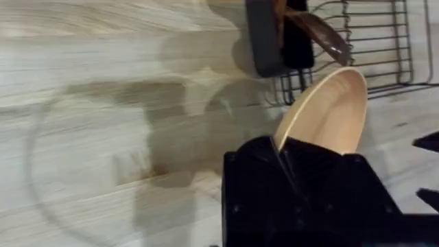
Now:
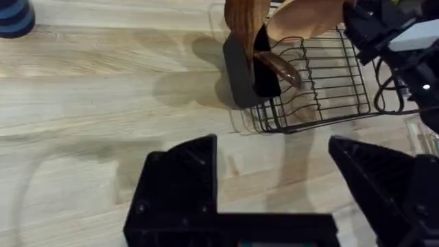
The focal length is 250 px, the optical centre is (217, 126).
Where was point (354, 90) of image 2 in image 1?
[398, 54]
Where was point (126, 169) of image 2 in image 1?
[130, 147]
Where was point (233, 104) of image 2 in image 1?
[253, 72]
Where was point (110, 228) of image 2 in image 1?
[112, 209]
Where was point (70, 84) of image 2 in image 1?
[61, 47]
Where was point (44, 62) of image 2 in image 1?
[28, 19]
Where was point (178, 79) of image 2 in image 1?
[188, 41]
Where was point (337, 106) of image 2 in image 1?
[375, 75]
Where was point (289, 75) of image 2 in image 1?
[333, 48]
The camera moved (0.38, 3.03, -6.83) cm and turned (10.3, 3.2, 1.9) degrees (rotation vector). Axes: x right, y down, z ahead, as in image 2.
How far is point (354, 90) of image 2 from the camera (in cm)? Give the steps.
Same point in image 1: (398, 54)
Lens distortion: small
With the camera's turn undone = (398, 54) rotated by (-10.3, -3.2, -1.9) degrees = (370, 97)
Parallax in x = 370 − 354 = 16 px
Pixels from centre = 370 − 217 = 153 px
Depth = (focal length × move right − pixels from centre × move ahead) / parallax = (250 × 0.38 − 153 × (-6.83)) / 16 = (95 − (-1044.99)) / 16 = 1139.99 / 16 = 71.2 cm
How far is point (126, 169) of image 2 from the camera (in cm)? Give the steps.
Same point in image 1: (130, 147)
Lens distortion: small
With the camera's turn undone = (130, 147) rotated by (-10.3, -3.2, -1.9) degrees = (112, 198)
Parallax in y = 198 − 169 = 29 px
Pixels from centre = 198 − 126 = 72 px
Depth = (focal length × move down − pixels from centre × move ahead) / parallax = (250 × 3.03 − 72 × (-6.83)) / 29 = (757.5 − (-491.76)) / 29 = 1249.26 / 29 = 43.1 cm
